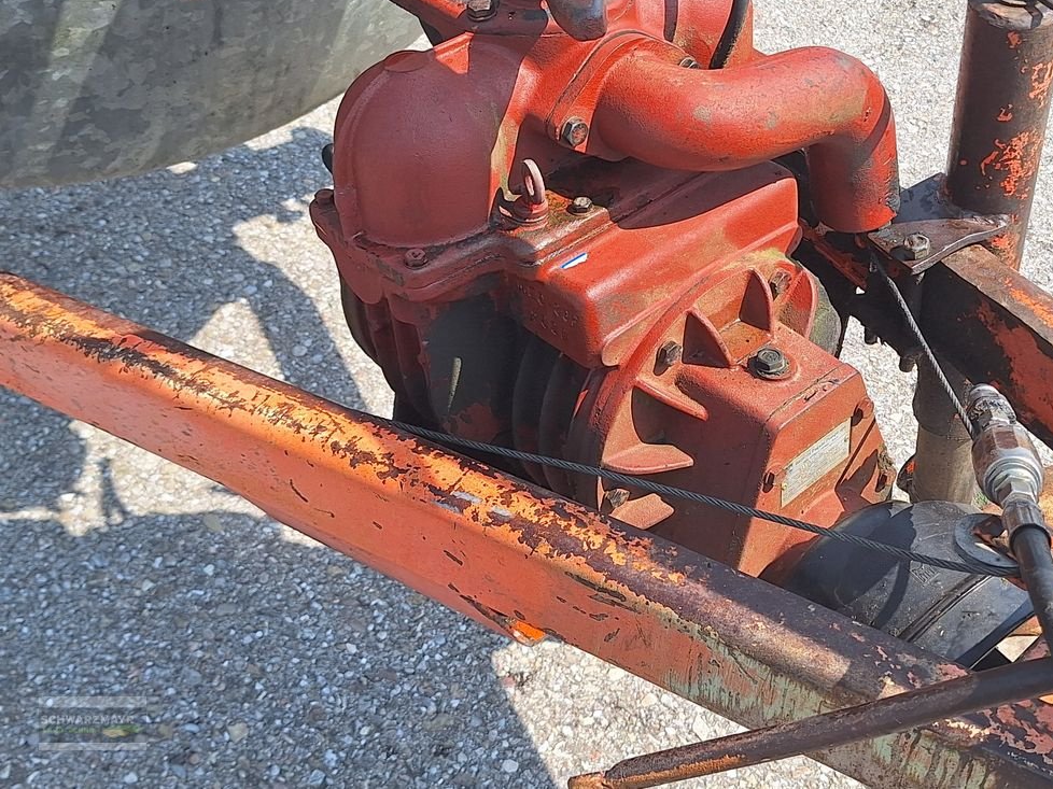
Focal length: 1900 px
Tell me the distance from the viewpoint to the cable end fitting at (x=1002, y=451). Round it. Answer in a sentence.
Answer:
Measured from the camera, the cable end fitting at (x=1002, y=451) is 4 ft away.
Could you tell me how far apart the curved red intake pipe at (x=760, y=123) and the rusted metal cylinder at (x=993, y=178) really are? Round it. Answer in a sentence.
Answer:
Taking depth into account, the curved red intake pipe at (x=760, y=123) and the rusted metal cylinder at (x=993, y=178) are 1 ft apart.
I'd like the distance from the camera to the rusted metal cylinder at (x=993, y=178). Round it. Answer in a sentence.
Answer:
Measured from the camera, the rusted metal cylinder at (x=993, y=178) is 5 ft away.
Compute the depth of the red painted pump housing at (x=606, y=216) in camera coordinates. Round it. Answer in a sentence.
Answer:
Relative to the camera, the red painted pump housing at (x=606, y=216) sits at a depth of 4 ft.
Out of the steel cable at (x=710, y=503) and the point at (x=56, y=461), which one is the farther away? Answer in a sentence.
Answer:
Looking at the steel cable at (x=710, y=503) and the point at (x=56, y=461), the one further back is the point at (x=56, y=461).
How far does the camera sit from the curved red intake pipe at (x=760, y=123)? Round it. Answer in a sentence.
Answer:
Looking through the camera, the curved red intake pipe at (x=760, y=123) is about 4 ft away.
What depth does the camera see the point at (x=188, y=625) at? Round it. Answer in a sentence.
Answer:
The camera sees the point at (x=188, y=625) at a depth of 6 ft.
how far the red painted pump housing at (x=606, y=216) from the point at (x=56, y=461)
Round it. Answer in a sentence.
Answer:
The red painted pump housing at (x=606, y=216) and the point at (x=56, y=461) are 3 ft apart.
